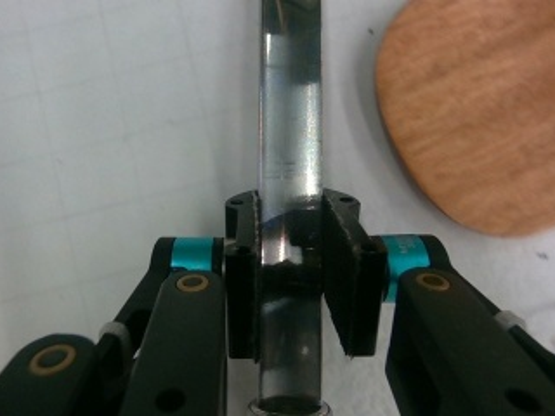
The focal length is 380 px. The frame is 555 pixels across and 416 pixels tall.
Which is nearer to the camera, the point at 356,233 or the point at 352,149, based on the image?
the point at 356,233

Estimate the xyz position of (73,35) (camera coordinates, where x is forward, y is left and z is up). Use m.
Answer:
(0.110, 0.062, 0.053)

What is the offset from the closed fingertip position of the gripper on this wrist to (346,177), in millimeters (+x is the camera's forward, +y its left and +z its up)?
(1, -20, 15)

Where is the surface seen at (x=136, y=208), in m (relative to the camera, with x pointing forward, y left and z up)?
(0.109, 0.042, 0.000)

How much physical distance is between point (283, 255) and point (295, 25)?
58 millimetres

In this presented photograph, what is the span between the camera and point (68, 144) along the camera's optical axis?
109mm

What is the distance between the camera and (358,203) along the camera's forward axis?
0.092 meters

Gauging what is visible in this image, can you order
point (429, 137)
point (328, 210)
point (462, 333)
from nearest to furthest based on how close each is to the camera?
1. point (462, 333)
2. point (328, 210)
3. point (429, 137)

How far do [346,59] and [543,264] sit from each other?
84mm

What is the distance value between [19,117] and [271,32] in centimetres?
7.9

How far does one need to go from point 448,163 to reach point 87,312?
0.112 m

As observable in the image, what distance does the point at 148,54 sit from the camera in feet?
0.365

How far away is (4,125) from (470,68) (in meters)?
0.137

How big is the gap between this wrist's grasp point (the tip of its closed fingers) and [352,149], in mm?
32

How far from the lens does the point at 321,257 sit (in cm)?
8.9

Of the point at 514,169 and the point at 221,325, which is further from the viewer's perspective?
the point at 514,169

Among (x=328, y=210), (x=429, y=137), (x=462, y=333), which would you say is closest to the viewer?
(x=462, y=333)

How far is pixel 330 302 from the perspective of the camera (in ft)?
0.276

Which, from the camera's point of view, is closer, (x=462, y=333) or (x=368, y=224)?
(x=462, y=333)

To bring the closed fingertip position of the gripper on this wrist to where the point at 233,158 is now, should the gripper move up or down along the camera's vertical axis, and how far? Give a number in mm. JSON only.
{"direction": "up", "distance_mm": 21}

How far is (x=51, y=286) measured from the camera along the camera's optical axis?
0.107 m

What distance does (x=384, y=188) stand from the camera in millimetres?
114

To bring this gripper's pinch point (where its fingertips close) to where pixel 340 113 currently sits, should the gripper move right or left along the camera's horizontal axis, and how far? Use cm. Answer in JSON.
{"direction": "right", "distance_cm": 1.8}

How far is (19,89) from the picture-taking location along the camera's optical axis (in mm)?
108

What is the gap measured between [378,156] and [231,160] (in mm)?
44

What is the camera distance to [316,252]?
0.089m

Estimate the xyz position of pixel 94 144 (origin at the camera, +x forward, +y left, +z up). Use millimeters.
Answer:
(109, 55, 19)
